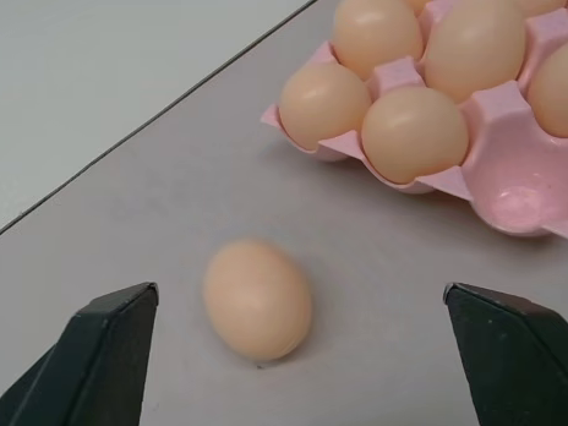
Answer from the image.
The direct distance between the pink egg carton and the loose egg works out to 11.7 centimeters.
Looking through the camera, the pink egg carton is about 18.5 centimeters away.
The breadth of the loose egg is about 4.5 centimeters.
